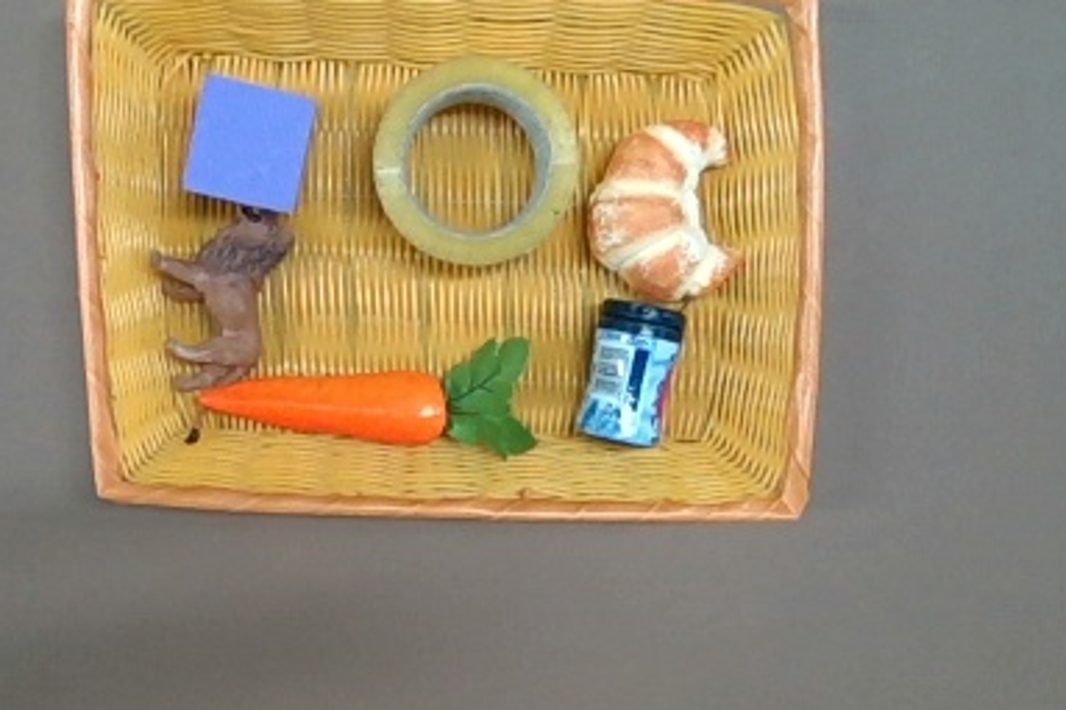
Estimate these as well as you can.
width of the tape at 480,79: 111 millimetres
